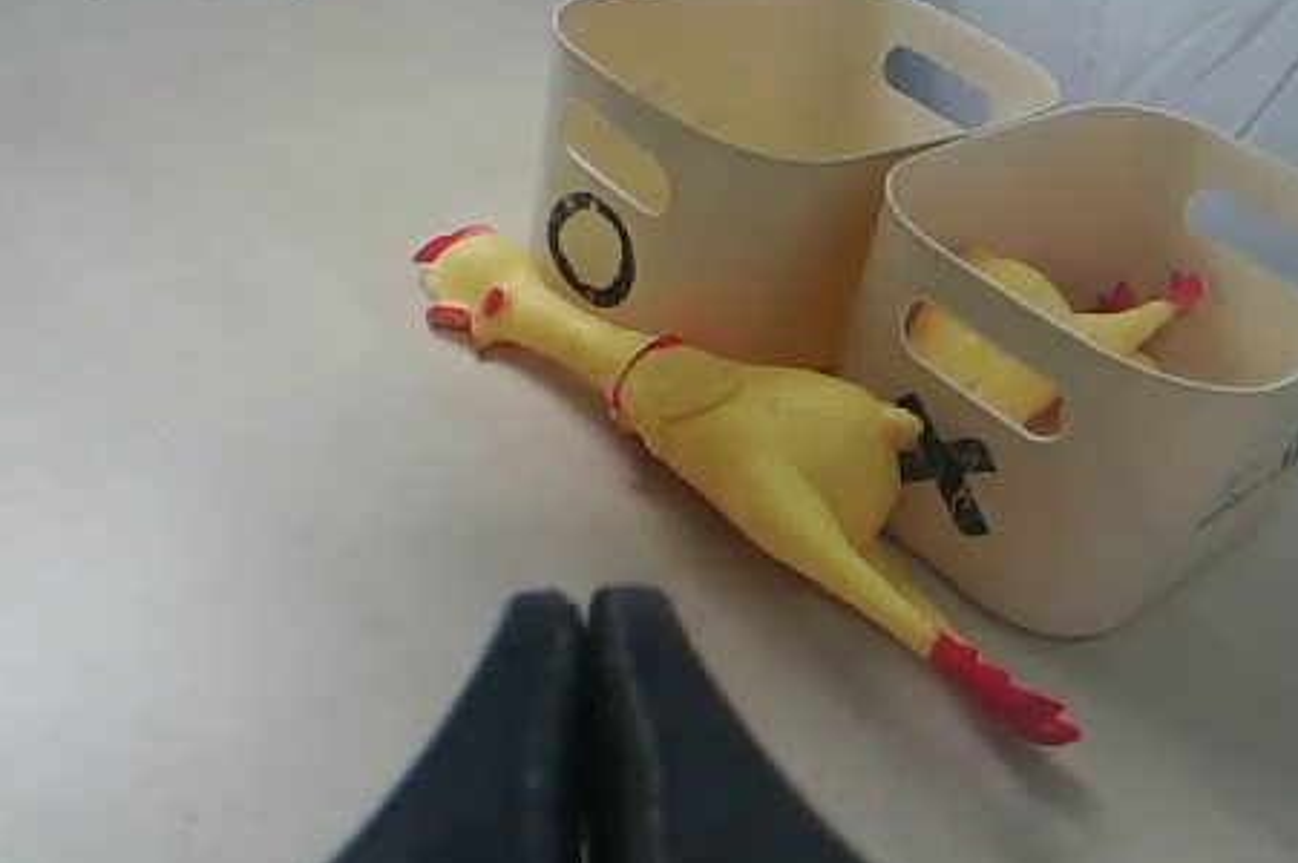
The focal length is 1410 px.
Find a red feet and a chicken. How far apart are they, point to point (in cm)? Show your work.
Red feet: at (1028, 711), depth ≈ 49.6 cm
Chicken: at (792, 453), depth ≈ 54.5 cm
Difference in the image plane ≈ 11.3 cm
Depth difference = 54.5 − 49.6 = 4.9 cm
Straight-line distance = √(difference in the image plane² + depth difference²) = √(11.3² + 4.9²) = 12.3 cm
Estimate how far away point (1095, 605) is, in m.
0.575
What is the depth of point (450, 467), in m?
0.611
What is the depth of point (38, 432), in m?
0.586
